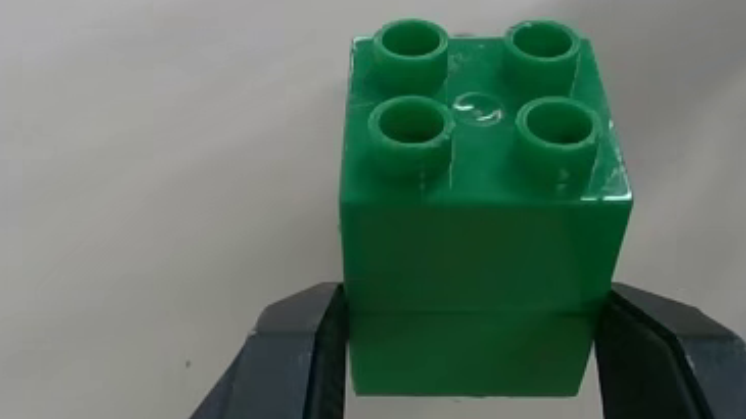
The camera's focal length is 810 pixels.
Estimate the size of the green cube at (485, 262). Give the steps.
Real span ≈ 4.8 cm
Edges: (485, 37), (485, 395)
Apparent span = 395 − 37 = 358 px
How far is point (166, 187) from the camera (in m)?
0.28
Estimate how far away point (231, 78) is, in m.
0.32
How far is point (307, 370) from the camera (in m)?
0.08
